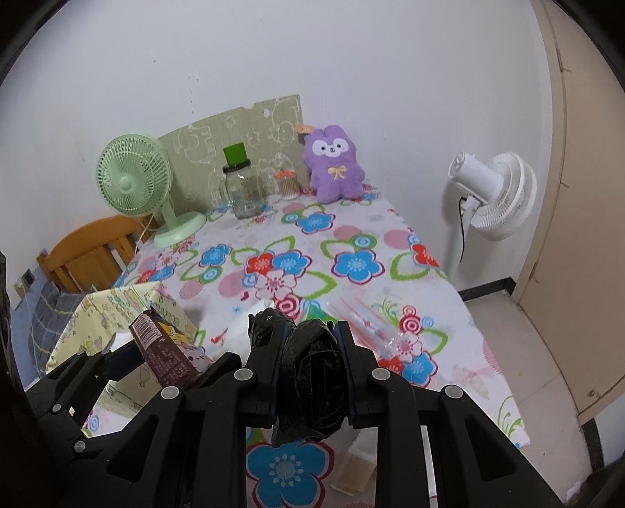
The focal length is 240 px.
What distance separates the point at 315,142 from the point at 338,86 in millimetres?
188

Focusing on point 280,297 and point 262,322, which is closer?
point 262,322

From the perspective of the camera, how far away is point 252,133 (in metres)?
0.583

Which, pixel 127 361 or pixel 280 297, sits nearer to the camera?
pixel 127 361

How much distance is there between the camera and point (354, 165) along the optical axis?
54.9cm

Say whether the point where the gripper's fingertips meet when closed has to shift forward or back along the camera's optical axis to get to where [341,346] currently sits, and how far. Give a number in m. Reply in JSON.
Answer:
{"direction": "back", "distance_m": 0.032}

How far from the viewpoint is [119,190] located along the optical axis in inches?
15.94

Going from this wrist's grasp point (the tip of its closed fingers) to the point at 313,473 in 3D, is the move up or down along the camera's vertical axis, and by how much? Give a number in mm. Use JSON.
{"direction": "down", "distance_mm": 143}

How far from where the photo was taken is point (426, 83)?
493 mm

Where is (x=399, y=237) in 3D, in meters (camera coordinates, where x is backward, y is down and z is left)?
(-0.409, -0.056, -0.160)

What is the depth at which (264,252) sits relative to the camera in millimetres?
445

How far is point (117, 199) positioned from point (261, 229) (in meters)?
0.378

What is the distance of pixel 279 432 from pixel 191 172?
73.7 centimetres

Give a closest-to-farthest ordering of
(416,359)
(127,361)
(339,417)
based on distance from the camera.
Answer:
(339,417) < (127,361) < (416,359)

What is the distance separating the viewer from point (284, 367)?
0.301 feet

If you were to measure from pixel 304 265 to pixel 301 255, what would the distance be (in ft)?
0.102

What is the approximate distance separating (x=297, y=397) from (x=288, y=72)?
69.6cm

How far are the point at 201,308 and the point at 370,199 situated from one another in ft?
1.435

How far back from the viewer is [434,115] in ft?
1.829

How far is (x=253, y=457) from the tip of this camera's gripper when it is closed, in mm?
158

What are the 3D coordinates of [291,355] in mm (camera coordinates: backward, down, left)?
(-96, 36, 8)

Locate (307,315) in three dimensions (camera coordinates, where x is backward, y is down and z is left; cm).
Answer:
(-30.7, 6.1, 0.4)

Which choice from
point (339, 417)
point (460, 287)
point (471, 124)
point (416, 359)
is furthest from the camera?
point (460, 287)

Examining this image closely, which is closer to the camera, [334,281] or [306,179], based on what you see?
[334,281]

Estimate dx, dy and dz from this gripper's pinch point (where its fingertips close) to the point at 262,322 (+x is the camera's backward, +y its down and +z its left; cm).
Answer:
(-0.8, -0.5, 2.9)

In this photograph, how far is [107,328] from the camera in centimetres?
29.3

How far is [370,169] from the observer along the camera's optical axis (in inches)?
26.27
